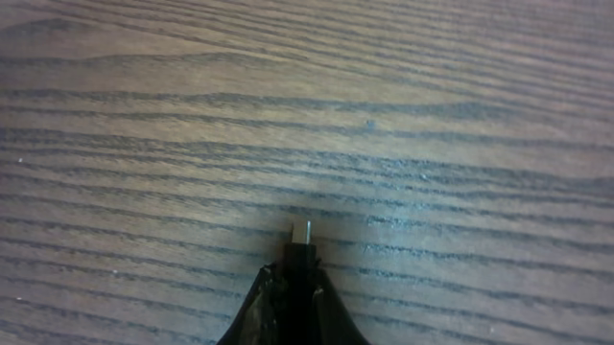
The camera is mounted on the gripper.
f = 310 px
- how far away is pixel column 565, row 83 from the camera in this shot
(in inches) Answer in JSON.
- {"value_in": 4.7}
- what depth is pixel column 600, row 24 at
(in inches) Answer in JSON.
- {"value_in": 5.0}
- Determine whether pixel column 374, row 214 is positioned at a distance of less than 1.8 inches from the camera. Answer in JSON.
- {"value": false}
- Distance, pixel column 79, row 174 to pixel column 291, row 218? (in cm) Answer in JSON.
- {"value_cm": 8.2}
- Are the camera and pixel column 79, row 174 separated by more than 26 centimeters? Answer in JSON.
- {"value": false}
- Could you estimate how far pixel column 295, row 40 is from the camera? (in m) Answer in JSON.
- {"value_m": 0.130}
